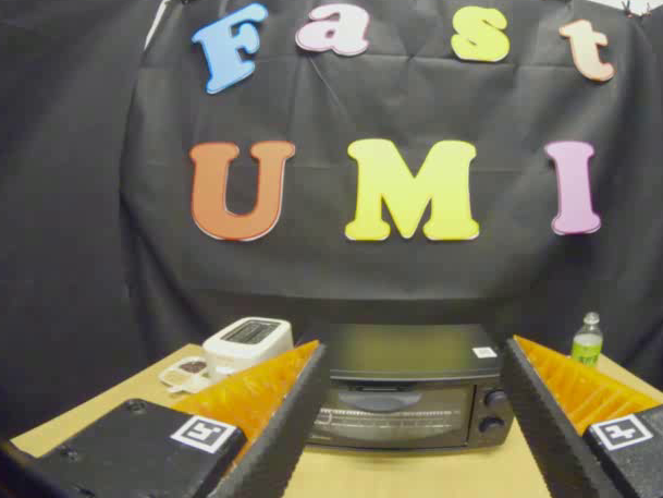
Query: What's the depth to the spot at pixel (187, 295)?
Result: 97.5 cm.
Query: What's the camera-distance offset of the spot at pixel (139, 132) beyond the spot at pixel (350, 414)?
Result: 54.7 cm.
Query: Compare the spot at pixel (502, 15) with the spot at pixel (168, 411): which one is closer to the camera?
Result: The spot at pixel (168, 411).
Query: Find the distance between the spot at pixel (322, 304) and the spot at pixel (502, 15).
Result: 122.1 cm.
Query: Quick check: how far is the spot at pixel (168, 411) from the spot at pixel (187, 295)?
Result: 97.0 cm.
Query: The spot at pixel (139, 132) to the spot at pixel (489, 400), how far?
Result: 121.6 cm.
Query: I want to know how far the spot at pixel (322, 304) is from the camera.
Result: 89.3 cm.
